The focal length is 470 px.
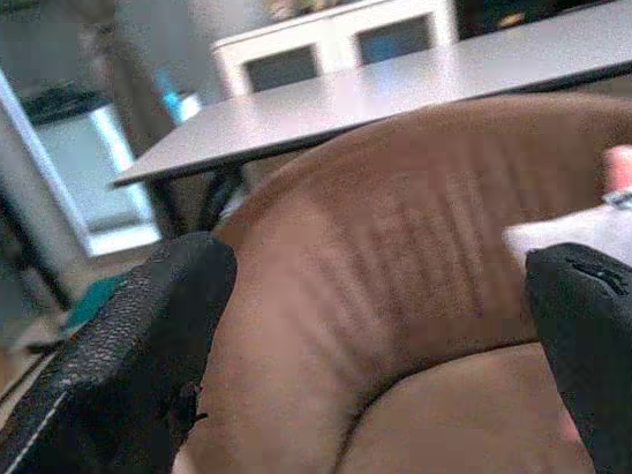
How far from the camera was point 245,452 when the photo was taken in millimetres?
530

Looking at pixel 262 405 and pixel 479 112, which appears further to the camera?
pixel 479 112

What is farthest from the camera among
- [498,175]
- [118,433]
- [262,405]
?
[498,175]

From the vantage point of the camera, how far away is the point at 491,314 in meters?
0.717

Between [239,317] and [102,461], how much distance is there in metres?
0.524

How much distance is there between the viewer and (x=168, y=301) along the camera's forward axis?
7.2 centimetres

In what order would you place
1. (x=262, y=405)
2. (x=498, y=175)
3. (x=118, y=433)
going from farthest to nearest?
1. (x=498, y=175)
2. (x=262, y=405)
3. (x=118, y=433)

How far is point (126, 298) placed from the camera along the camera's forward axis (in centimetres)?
7.2

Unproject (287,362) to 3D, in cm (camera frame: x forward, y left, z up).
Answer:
(59.6, 3.5, -15.8)

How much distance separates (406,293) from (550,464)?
0.282 metres

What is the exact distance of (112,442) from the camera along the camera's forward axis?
0.064 meters

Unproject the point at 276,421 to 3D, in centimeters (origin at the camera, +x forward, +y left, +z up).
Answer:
(55.9, 4.6, -21.7)

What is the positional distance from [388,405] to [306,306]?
213mm

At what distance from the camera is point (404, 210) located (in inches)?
27.67

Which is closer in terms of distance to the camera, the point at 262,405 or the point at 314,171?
the point at 262,405

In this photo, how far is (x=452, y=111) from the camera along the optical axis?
0.747 meters

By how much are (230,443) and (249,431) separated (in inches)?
0.94

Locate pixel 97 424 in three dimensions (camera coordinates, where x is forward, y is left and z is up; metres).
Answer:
(0.062, 0.028, -0.024)

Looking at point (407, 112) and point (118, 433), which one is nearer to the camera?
point (118, 433)

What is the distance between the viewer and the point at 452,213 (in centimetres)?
70.0

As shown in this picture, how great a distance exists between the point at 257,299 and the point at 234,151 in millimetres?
377

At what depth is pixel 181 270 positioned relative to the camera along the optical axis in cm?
7.8

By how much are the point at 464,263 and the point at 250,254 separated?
0.320 meters
